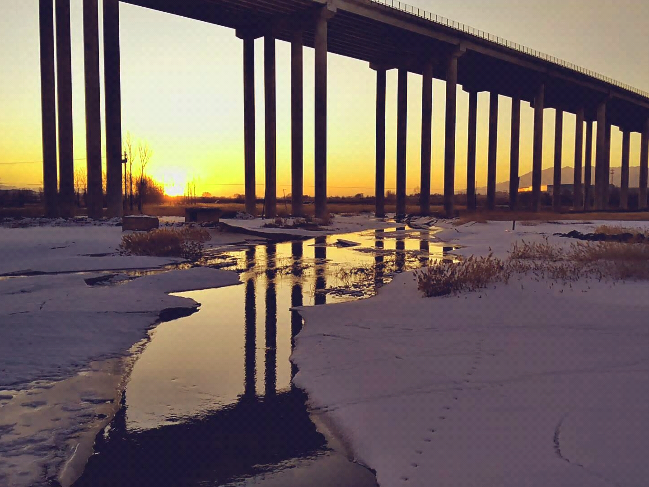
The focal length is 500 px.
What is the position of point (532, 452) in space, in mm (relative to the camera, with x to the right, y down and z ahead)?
(1549, 1557, 3677)

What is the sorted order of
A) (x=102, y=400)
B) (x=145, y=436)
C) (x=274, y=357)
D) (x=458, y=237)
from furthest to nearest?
(x=458, y=237), (x=274, y=357), (x=102, y=400), (x=145, y=436)

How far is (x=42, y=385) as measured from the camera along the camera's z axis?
5.75 m

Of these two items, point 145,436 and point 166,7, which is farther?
point 166,7

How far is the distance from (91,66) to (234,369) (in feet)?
105

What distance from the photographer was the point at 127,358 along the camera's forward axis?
687cm

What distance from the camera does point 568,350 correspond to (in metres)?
6.09

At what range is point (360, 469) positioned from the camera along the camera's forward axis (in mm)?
3876

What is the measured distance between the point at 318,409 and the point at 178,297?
6894 millimetres

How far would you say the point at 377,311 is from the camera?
29.6 ft

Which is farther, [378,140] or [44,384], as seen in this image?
[378,140]

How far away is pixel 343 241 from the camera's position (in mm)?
24936

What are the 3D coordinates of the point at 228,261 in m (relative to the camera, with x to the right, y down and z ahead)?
(-3.40, 0.64, 17.99)

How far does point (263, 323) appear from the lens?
877 centimetres

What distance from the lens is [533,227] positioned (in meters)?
29.8

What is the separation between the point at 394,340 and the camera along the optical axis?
23.0 ft

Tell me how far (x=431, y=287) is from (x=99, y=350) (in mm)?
6200

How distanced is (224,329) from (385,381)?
3743mm

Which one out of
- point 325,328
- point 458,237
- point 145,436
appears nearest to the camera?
point 145,436

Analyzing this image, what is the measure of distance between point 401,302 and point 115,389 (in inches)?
221

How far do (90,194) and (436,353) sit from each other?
106 ft

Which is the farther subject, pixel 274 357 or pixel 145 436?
pixel 274 357

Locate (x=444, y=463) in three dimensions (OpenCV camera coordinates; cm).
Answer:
(89, 163, 369)
